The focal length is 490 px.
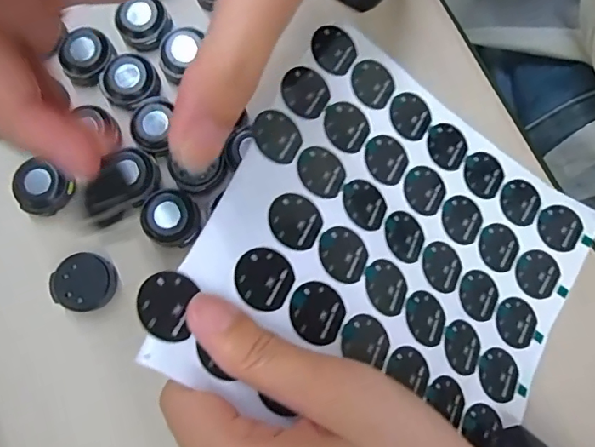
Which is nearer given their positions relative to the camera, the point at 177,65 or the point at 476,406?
the point at 476,406

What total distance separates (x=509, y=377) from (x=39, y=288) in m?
0.248

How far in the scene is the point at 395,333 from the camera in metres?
0.209

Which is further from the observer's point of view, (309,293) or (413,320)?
(413,320)

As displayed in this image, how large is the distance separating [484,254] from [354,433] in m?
0.138

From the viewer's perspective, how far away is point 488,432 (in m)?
0.223

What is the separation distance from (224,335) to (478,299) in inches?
5.41

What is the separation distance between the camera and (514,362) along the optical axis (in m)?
0.240

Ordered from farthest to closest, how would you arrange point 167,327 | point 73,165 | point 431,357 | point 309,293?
point 431,357
point 309,293
point 167,327
point 73,165

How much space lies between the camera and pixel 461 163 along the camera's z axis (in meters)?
0.252

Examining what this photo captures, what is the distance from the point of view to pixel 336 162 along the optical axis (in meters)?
0.222

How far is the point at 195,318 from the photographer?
16.2cm

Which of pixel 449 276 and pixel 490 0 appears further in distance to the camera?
pixel 490 0

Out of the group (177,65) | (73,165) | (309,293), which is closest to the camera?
(73,165)

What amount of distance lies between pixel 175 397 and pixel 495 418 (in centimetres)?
15.0

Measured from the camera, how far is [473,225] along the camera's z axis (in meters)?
0.247

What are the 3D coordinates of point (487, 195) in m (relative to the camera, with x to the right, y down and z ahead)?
(0.098, -0.015, 0.254)

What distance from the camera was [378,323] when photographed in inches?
8.09

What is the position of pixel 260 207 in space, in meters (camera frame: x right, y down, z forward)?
(-0.015, -0.007, 0.198)

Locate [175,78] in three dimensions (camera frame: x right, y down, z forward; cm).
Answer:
(-6.9, -8.2, 27.5)

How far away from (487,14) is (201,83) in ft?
1.001

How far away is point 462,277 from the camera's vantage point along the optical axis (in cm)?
24.0

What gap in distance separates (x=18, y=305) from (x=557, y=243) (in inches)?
11.48
